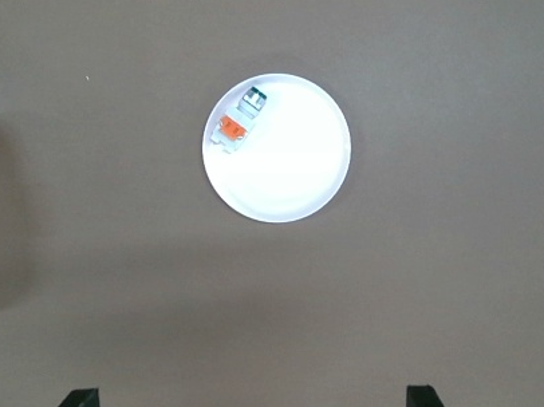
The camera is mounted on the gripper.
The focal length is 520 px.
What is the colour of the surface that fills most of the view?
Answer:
The surface is a greyish brown.
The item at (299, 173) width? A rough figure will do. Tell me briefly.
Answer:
I'd say 186 mm.
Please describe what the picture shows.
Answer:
The picture shows a round white plate on a plain greyish-brown surface, with a small white, grey and orange object resting near the plate's upper-left edge and two dark gripper tips visible at the bottom of the frame.
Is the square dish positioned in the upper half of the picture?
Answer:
The dish is in the upper half of the picture, but it is round rather than square.
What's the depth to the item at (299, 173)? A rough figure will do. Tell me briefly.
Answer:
662 mm from the camera.
